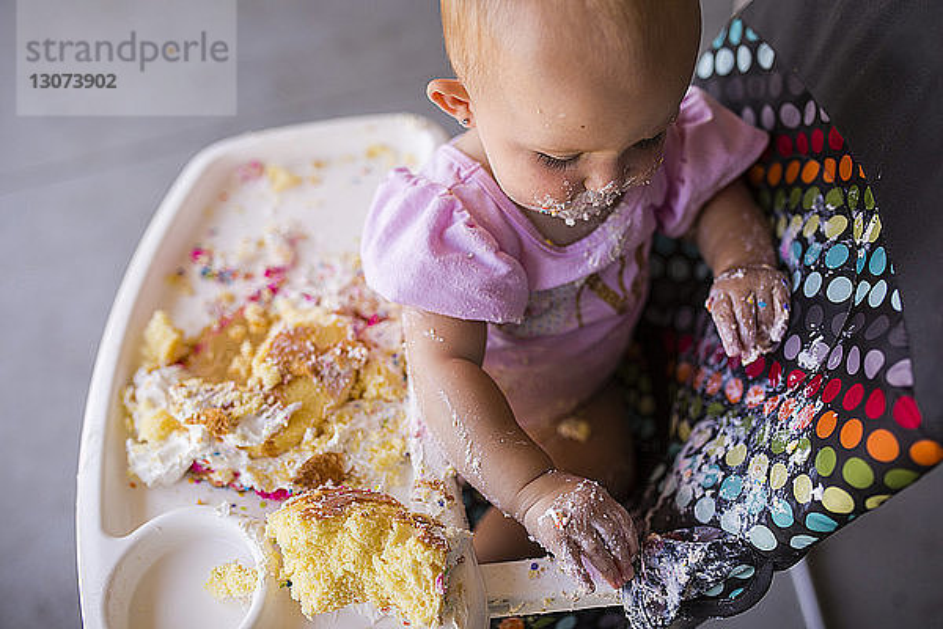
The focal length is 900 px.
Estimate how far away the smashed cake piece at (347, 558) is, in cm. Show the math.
Endpoints: (268, 536), (448, 537)
True size ~ 10.6 cm
Apparent size = sqrt((448 - 268)**2 + (537 - 536)**2) = 180 px
Depth = focal length * true size / apparent size = 900 * 10.6 / 180 = 53.0 cm
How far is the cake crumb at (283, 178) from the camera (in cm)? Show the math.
Endpoints: (267, 178), (301, 178)
True size ~ 3.3 cm
Apparent size = 301 - 267 = 34 px
Depth = focal length * true size / apparent size = 900 * 3.3 / 34 = 87.4 cm
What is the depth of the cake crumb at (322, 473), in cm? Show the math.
Endpoints: (293, 479), (346, 472)
True size ~ 3.8 cm
Apparent size = sqrt((346 - 293)**2 + (479 - 472)**2) = 53 px
Depth = focal length * true size / apparent size = 900 * 3.8 / 53 = 64.5 cm
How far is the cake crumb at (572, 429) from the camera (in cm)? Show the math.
Endpoints: (556, 429), (591, 429)
True size ~ 3.0 cm
Apparent size = 591 - 556 = 35 px
Depth = focal length * true size / apparent size = 900 * 3.0 / 35 = 77.1 cm
